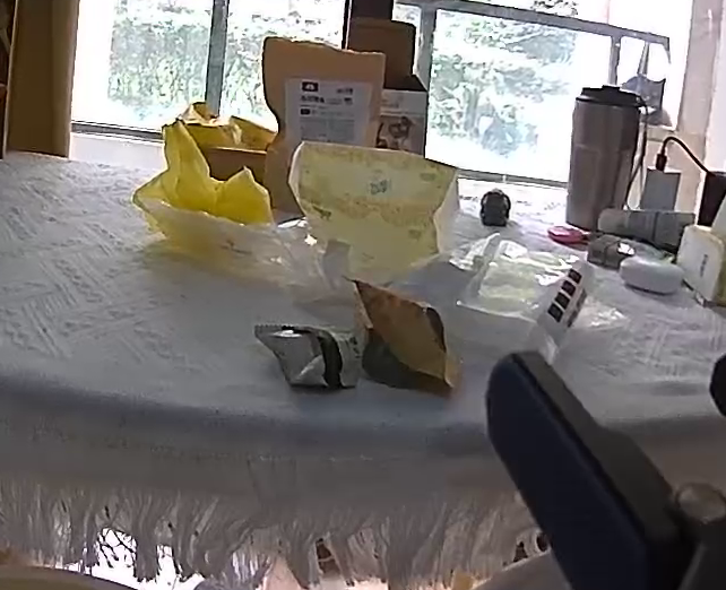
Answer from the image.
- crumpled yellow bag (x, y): 199,182
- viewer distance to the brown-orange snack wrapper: 385 millimetres
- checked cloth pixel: Not in the image
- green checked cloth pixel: No green checked cloth visible
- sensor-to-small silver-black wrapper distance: 378 millimetres
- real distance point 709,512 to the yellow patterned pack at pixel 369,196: 448 millimetres
